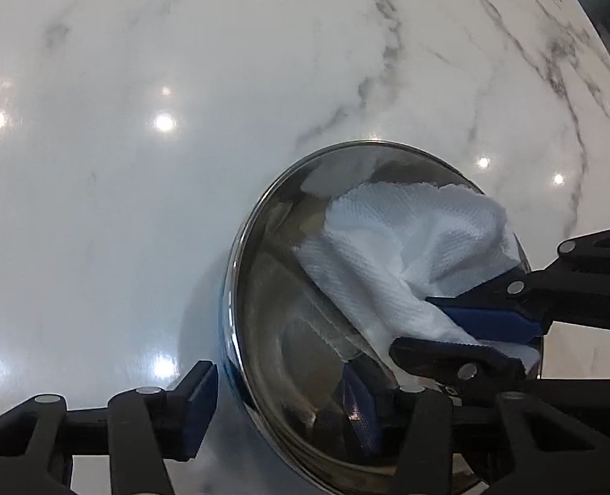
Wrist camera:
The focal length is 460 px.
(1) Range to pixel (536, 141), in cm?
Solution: 33.7 cm.
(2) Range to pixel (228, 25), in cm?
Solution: 25.7 cm.
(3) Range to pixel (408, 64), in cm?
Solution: 30.5 cm.
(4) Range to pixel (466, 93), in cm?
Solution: 32.0 cm.
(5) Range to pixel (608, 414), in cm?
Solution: 9.9 cm.
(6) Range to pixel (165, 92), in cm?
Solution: 22.6 cm.
